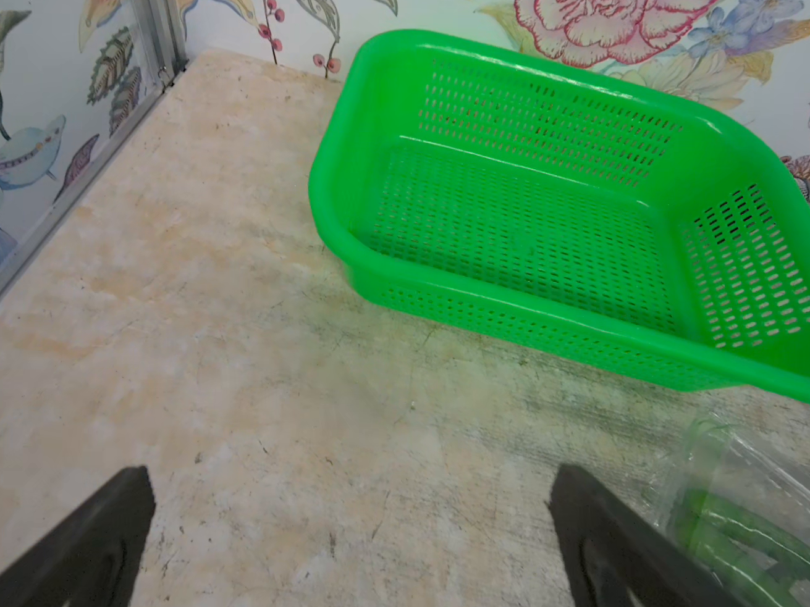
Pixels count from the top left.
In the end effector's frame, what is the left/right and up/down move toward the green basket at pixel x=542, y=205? To center the green basket at pixel x=542, y=205 on the tool axis, the gripper moves 7.5 inches to the right and 2.3 inches down.
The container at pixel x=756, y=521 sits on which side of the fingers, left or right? Should be right.
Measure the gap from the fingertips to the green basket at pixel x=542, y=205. The fingertips are 15.3 inches from the green basket at pixel x=542, y=205.
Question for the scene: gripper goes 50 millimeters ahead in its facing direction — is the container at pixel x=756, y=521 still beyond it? Yes.
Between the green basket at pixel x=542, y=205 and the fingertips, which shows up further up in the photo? In the photo, the green basket at pixel x=542, y=205 appears further up.
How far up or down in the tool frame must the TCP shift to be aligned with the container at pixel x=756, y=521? The up/down move of the end effector in its own frame that lines it up with the container at pixel x=756, y=521 is 6.6 inches down.
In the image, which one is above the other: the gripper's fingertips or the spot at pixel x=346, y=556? In the image, the gripper's fingertips are above the spot at pixel x=346, y=556.
